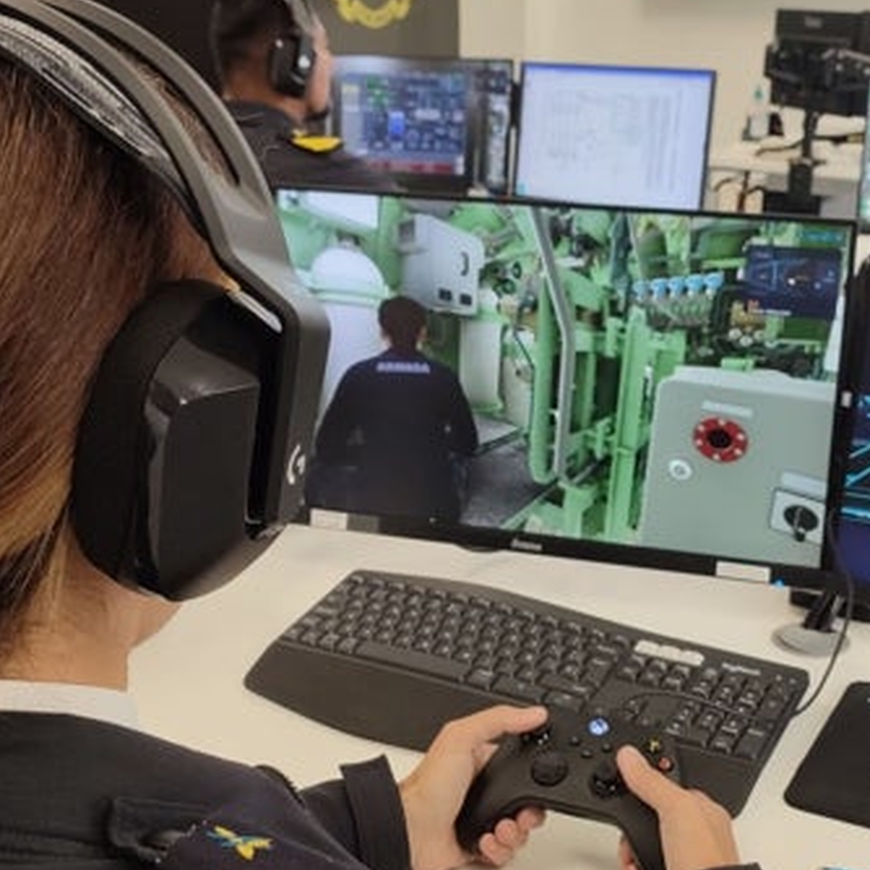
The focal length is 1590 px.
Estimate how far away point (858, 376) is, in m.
1.167
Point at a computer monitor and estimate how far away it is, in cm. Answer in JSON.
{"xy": [584, 378], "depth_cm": 126.9}
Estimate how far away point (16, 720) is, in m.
0.718
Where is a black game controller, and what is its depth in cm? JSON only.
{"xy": [574, 782], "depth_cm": 105.2}
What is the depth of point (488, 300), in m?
1.287
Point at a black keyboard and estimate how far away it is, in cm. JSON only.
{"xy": [519, 660], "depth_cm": 118.8}
